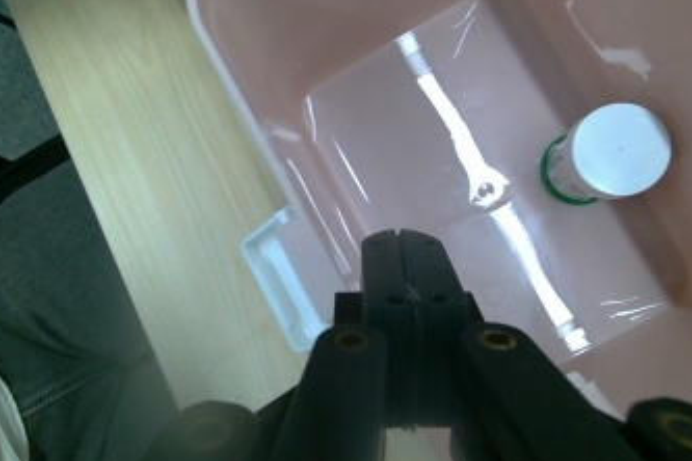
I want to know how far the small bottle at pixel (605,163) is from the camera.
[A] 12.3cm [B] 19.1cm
B
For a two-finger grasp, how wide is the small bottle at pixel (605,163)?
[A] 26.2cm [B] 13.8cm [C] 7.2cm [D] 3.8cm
D
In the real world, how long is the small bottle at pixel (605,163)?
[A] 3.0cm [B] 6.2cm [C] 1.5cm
B
